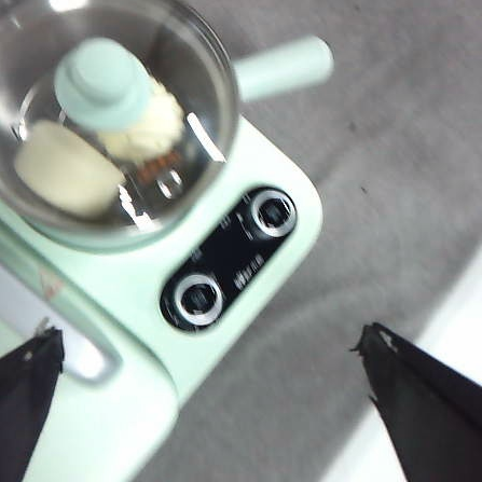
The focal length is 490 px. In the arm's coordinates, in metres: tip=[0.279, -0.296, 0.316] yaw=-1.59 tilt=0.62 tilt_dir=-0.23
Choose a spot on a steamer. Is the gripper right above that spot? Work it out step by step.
Steamer: at (93, 106)
Where the gripper would land: (168, 345)
Offset right in the picture ≈ -0.046 m
Offset up in the picture ≈ 0.117 m
Picture right, in the arm's axes = (cos(yaw), sin(yaw)) = (cos(-1.59), sin(-1.59)) = (-0.019, -1.000)
Picture up, in the arm's axes = (-sin(yaw), cos(yaw)) = (1.000, -0.019)
Move = offset right × picture right + offset up × picture up = -0.046 × (-0.019, -1.000) + 0.117 × (1.000, -0.019) = (0.118, 0.044) m
Target = tip + move = (0.279, -0.296) + (0.118, 0.044) = (0.397, -0.252) m
Distance to move = √(0.118² + 0.044²) = 0.126 m
Lined up (within 0.02 m)? 0.126 ≥ 0.02, so no
